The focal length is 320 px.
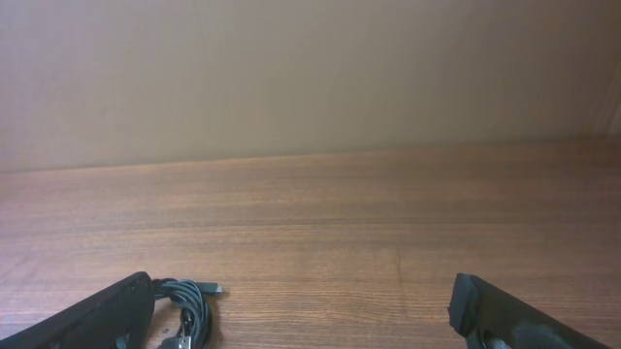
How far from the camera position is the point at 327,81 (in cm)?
56.6

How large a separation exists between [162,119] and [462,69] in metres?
0.565

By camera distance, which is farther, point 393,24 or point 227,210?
point 393,24

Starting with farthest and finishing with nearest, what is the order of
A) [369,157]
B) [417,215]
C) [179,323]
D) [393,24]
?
[369,157] > [393,24] > [417,215] > [179,323]

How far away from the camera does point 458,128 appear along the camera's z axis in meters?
0.589

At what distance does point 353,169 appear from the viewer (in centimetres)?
54.8

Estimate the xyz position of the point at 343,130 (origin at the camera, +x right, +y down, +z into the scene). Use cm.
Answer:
(7.0, -8.3, 60.6)

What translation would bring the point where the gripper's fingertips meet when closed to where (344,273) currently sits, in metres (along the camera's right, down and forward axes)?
(0.040, 0.072, 0.241)

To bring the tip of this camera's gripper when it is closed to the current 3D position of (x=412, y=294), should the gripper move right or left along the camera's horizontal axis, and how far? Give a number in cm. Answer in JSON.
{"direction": "right", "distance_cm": 10.3}

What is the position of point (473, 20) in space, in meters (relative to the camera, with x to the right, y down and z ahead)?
(0.269, -0.247, 0.504)

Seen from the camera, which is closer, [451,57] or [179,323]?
[179,323]

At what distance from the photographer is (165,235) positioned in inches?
16.94

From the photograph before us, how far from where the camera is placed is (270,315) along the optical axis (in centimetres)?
29.8

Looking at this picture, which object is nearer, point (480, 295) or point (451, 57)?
point (480, 295)

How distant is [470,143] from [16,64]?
2.855 feet

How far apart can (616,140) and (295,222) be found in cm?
59.2

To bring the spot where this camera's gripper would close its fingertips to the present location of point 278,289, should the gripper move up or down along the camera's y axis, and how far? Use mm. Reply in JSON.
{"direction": "down", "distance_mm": 85}

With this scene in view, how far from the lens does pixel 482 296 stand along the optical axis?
81 mm

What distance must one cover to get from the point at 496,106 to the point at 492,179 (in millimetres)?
170

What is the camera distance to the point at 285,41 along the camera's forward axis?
0.539 metres

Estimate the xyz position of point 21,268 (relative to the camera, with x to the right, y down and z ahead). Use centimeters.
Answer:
(-36.2, 12.0, 39.6)

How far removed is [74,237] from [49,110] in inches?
13.33

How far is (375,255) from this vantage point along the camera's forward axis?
35.7 cm

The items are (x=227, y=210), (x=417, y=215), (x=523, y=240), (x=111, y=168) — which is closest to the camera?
(x=523, y=240)

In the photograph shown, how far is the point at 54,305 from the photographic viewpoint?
0.334 metres

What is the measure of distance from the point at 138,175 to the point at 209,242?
29.9 cm

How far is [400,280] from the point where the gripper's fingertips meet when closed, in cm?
25.6
